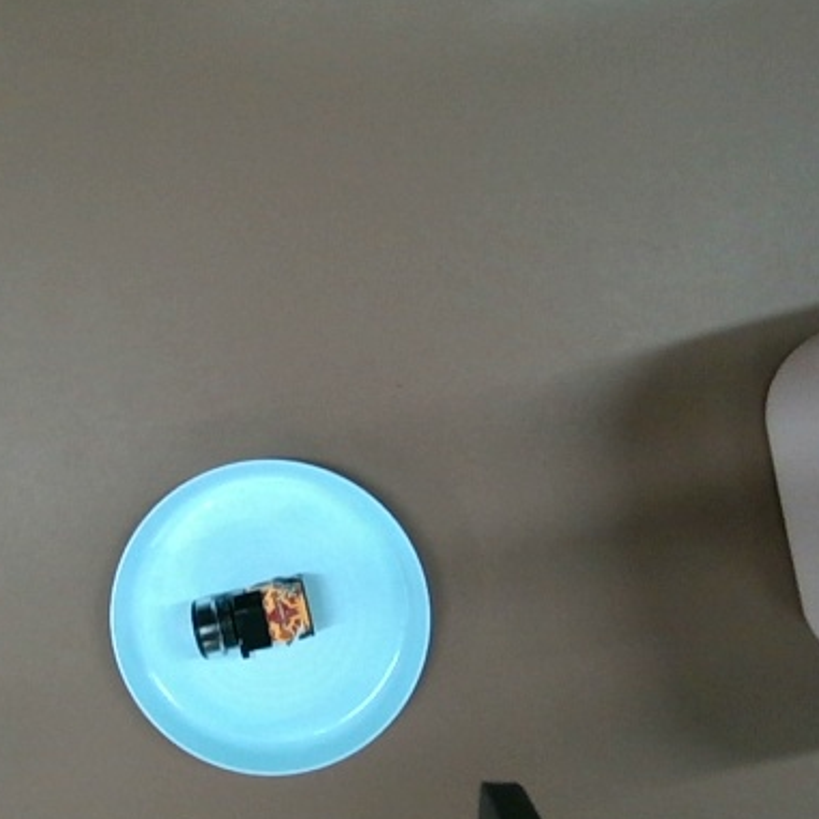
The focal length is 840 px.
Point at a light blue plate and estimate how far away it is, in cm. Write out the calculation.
Location: (295, 708)
Endpoints: (110, 618), (428, 618)
Span in pixels = 428 - 110 = 318 px
Real span: about 18.5 cm
Distance = focal length * real span / span in pixels = 840 * 18.5 / 318 = 48.9 cm
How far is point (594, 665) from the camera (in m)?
0.497
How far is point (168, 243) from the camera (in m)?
0.481
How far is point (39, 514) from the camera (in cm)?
49.8
